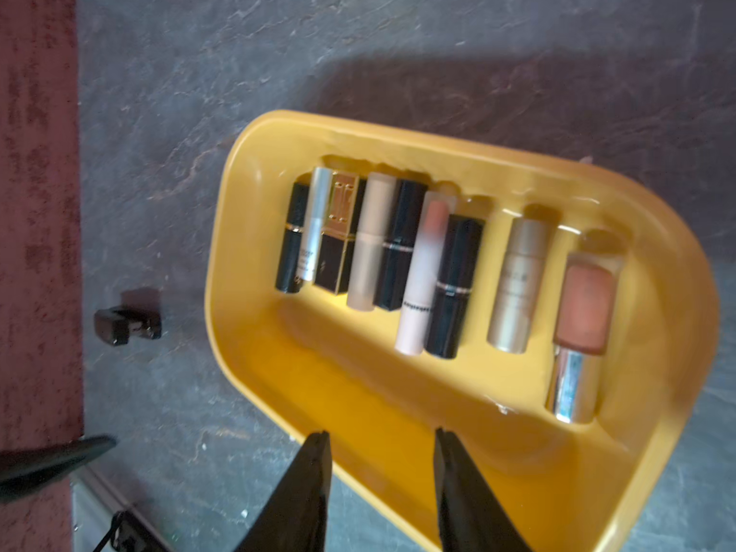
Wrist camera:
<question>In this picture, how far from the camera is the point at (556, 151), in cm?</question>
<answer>approximately 16.7 cm</answer>
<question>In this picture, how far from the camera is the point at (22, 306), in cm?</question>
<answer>approximately 52.6 cm</answer>
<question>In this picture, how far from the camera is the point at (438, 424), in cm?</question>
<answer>approximately 21.0 cm</answer>
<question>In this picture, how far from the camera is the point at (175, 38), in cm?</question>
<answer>approximately 34.9 cm</answer>
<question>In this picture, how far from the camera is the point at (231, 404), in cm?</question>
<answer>approximately 33.6 cm</answer>
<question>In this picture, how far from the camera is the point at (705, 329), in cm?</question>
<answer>approximately 9.3 cm</answer>
